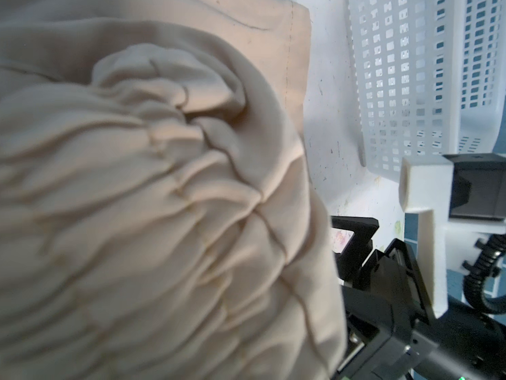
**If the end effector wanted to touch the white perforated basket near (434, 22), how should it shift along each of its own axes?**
17.3 centimetres to the right, then 12.4 centimetres up, then 18.0 centimetres forward

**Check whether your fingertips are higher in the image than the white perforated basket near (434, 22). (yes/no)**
no

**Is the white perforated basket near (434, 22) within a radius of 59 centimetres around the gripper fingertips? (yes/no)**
yes

